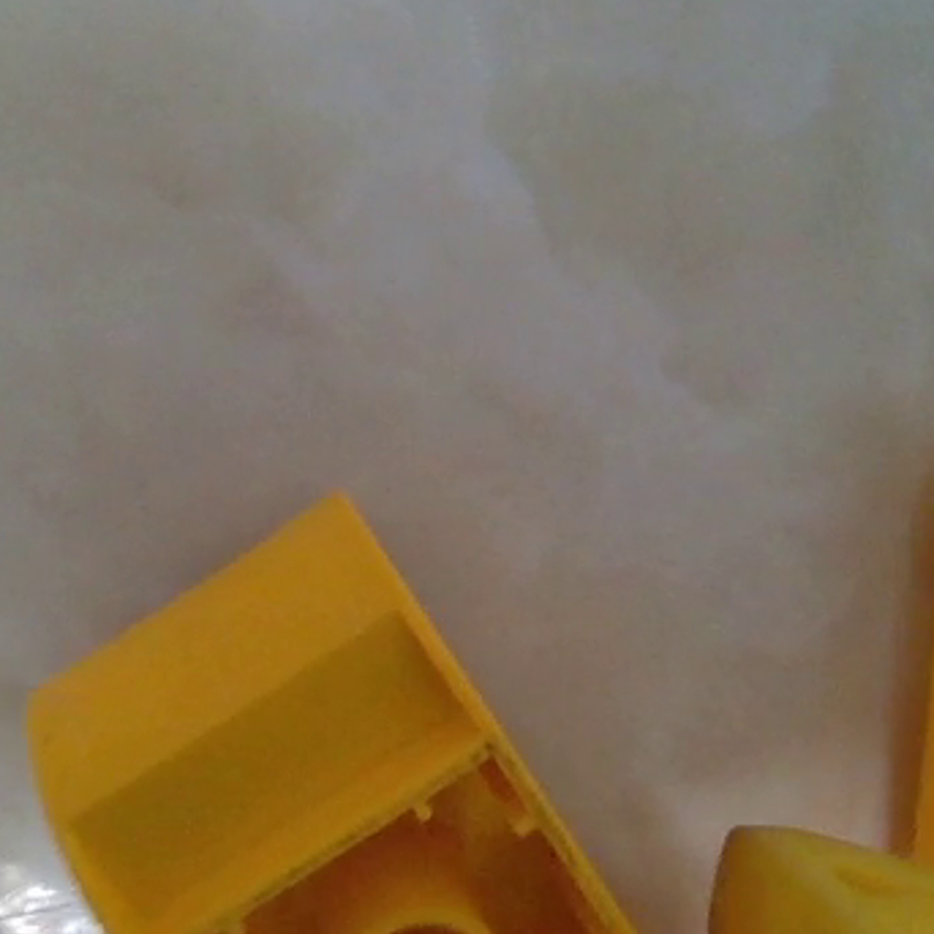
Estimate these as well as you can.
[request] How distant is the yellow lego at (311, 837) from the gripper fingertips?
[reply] 20 millimeters
